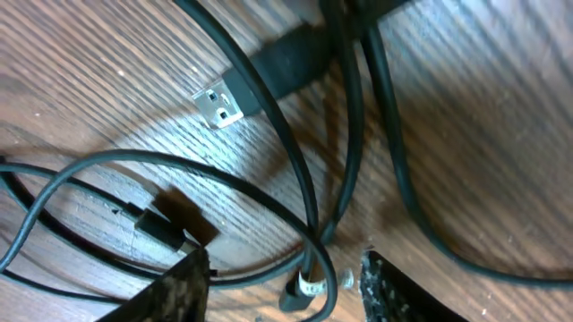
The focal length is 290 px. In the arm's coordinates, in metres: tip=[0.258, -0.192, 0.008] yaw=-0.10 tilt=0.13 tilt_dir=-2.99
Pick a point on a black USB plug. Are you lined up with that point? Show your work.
Black USB plug: at (291, 62)
Going straight down, the gripper lands at: (290, 229)
Gap right in the picture ≈ 0.000 m
Gap up in the picture ≈ 0.062 m
Picture right, in the arm's axes = (cos(yaw), sin(yaw)) = (cos(-0.10), sin(-0.10)) = (0.995, -0.100)
Picture up, in the arm's axes = (-sin(yaw), cos(yaw)) = (0.100, 0.995)
Move = gap right × picture right + gap up × picture up = 0.000 × (0.995, -0.100) + 0.062 × (0.100, 0.995) = (0.006, 0.062) m
Target = tip + move = (0.258, -0.192) + (0.006, 0.062) = (0.264, -0.130) m
Length of the move = √(0.006² + 0.062²) = 0.062 m
Lined up (within 0.02 m)? 0.062 ≥ 0.02, so no
